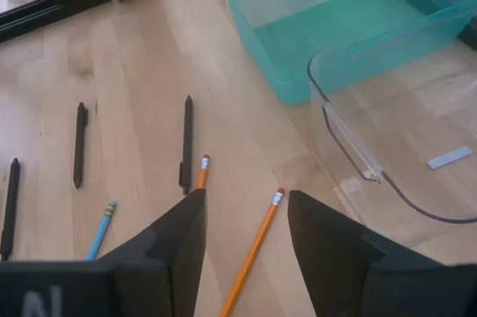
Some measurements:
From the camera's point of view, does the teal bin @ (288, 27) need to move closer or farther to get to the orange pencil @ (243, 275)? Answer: Closer.
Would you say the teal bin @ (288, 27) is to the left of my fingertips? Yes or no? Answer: No.
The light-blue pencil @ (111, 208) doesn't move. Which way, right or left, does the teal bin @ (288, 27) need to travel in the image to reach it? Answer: Left.
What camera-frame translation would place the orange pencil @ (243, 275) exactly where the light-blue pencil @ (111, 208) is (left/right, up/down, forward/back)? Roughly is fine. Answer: 145 millimeters left, 51 millimeters up and 63 millimeters forward.
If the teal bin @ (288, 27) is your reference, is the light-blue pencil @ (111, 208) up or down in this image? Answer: Down.
